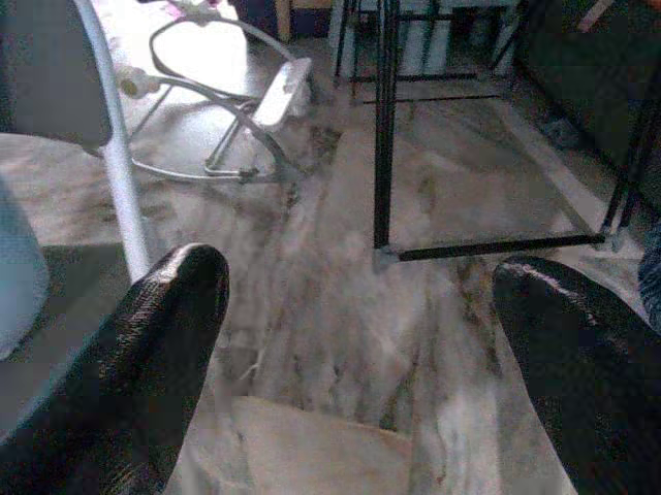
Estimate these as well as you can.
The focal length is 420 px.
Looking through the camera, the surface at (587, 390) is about 7.1 centimetres away.
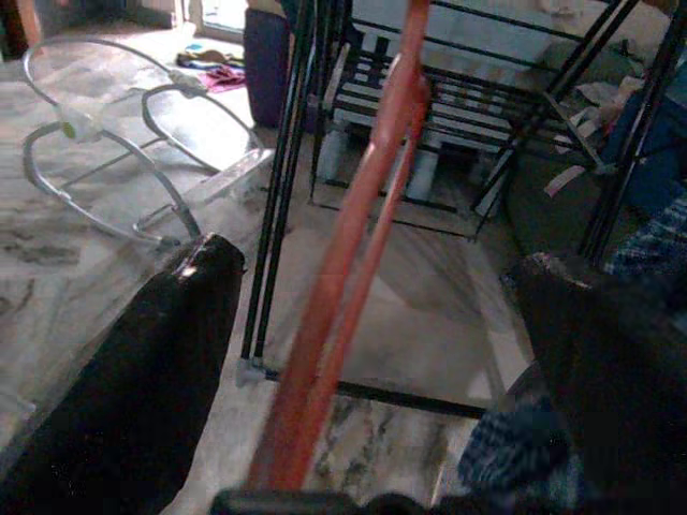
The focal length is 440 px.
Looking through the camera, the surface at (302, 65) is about 63.4 centimetres away.
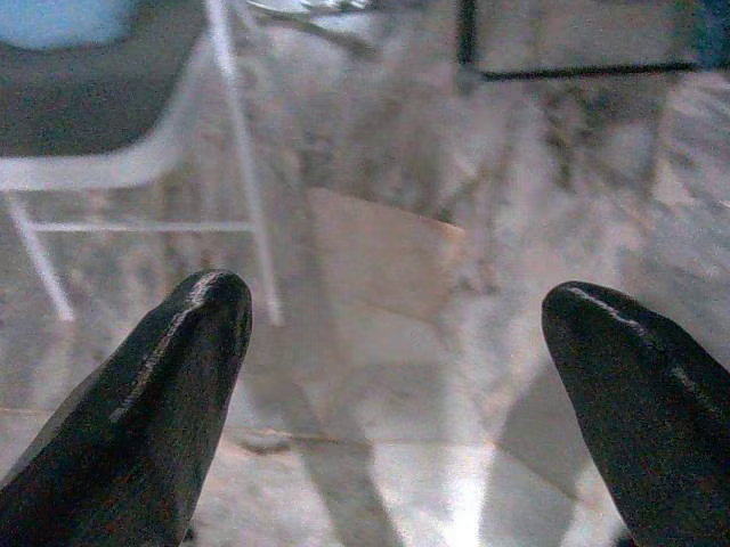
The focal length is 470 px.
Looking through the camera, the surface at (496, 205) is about 88.6 centimetres away.
